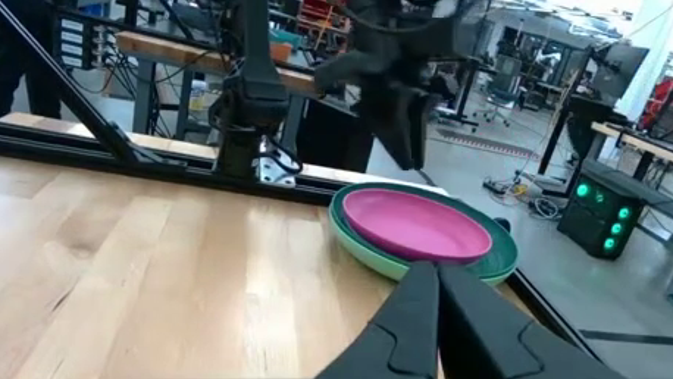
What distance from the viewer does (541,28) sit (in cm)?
514.0

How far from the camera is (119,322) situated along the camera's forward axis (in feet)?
1.292

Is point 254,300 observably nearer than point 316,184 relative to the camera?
Yes

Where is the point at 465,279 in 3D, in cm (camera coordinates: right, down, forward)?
(2.5, 1.8, 9.1)

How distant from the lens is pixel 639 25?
4.643m

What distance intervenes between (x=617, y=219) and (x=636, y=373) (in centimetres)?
152.3

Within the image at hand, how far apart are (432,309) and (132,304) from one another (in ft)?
1.302

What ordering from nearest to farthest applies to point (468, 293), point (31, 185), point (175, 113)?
1. point (468, 293)
2. point (31, 185)
3. point (175, 113)

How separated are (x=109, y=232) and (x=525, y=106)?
5.482 m

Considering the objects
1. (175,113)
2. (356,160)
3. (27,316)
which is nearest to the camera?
(27,316)

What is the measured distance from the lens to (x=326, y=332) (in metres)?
0.438

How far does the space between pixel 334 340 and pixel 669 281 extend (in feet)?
12.206

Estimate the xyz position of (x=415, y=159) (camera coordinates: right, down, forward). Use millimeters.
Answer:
(78, -29, 466)

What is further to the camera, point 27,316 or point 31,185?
point 31,185

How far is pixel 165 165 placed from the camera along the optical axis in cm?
67.6

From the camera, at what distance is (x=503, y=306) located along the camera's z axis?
0.077m

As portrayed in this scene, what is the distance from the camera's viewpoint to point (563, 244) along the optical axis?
11.234 ft

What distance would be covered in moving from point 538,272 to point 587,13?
348.1cm

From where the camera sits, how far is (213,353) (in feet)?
1.255

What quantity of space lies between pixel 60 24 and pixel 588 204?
11.117ft

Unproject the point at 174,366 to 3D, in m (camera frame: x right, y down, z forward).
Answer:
(-0.120, 0.132, 0.361)

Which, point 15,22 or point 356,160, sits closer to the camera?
point 15,22

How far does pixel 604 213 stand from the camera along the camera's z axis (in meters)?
3.277
